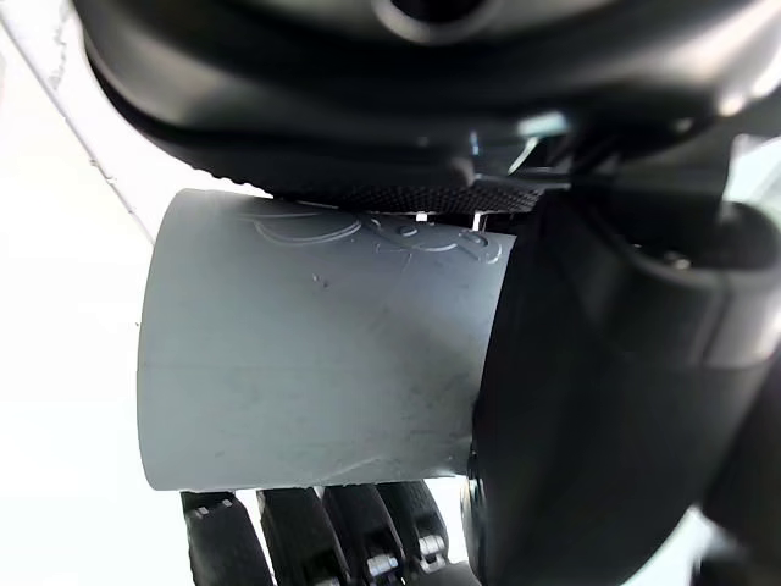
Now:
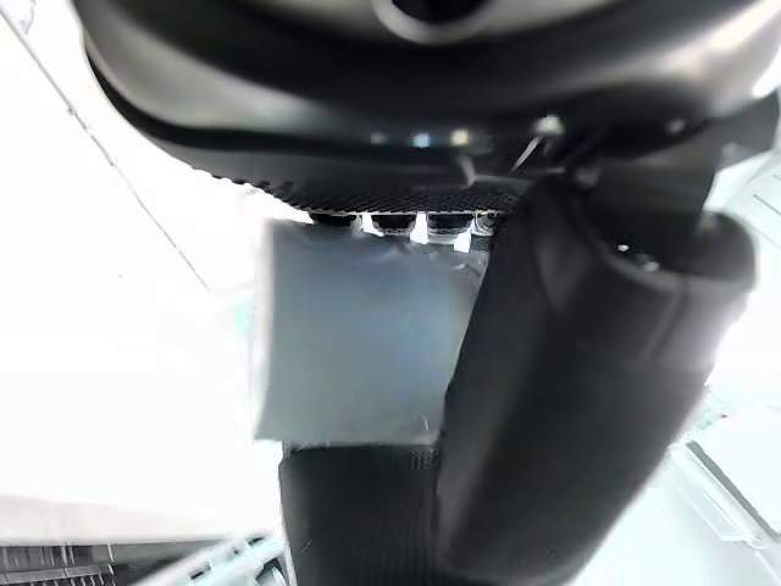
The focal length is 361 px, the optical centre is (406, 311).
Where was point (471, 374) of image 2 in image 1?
moved
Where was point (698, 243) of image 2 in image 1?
on the gripper
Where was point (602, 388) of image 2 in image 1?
on the gripper
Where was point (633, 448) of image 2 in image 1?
on the gripper
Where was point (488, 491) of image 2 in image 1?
on the gripper
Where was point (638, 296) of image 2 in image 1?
on the gripper
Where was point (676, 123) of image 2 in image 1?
on the gripper
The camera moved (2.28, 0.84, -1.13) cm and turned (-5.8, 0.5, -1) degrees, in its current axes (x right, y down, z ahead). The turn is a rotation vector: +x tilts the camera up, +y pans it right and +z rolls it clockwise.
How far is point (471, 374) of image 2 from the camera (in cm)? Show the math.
Same point in image 1: it moved, so can't triangulate
Depth by eye ≈ 6.6 cm
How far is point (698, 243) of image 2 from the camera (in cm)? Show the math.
Same point in image 1: it moves with the camera, so can't triangulate
Depth by eye ≈ 4.4 cm
